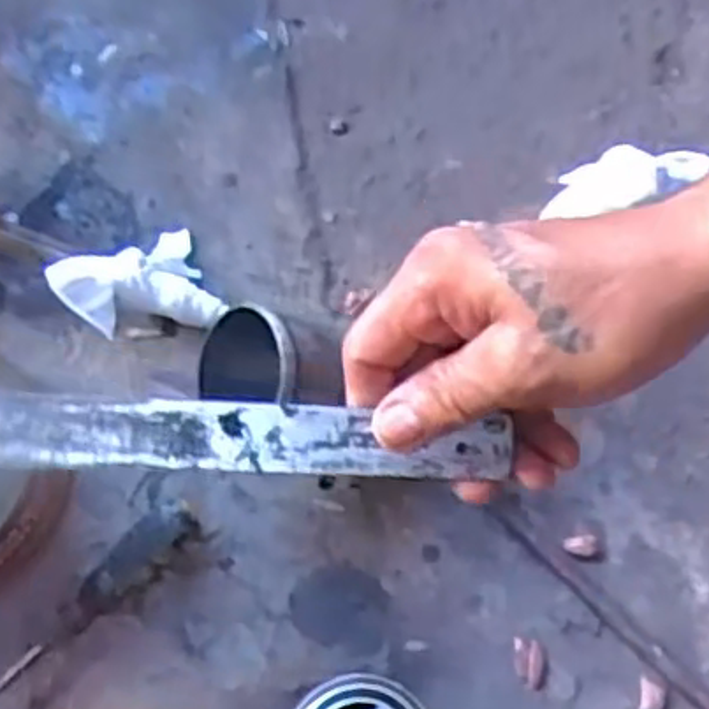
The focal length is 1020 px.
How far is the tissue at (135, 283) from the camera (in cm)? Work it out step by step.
Opposite edges: (47, 284), (192, 247)
Real span ≈ 10.0 cm
Apparent span = √((192 − 47)² + (284 − 247)²) = 150 px
Distance = focal length × real span ÷ apparent span = 1020 × 10.0 ÷ 150 = 68.0 cm
